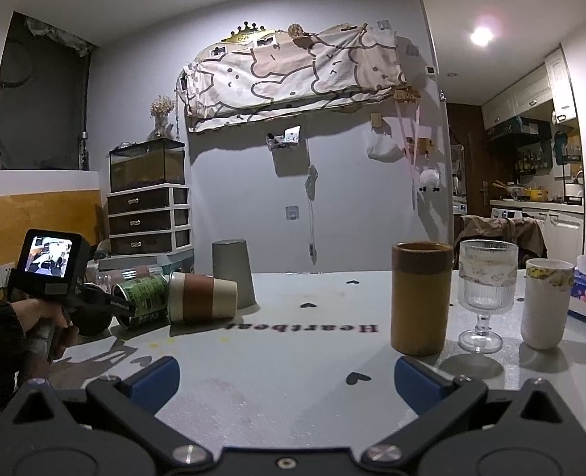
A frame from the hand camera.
1. Depth-wise, which is further back, pixel (x=448, y=289) or pixel (x=188, y=266)?
Pixel (x=188, y=266).
2. Camera distance of pixel (x=482, y=264)?
About 0.32m.
3. Distance of pixel (x=248, y=233) from the lens?
About 1.46m.
4. For this image, determine the depth of pixel (x=185, y=60).
About 1.41m.
5. Along the viewing direction, how far away is pixel (x=180, y=148)?
About 1.43m.
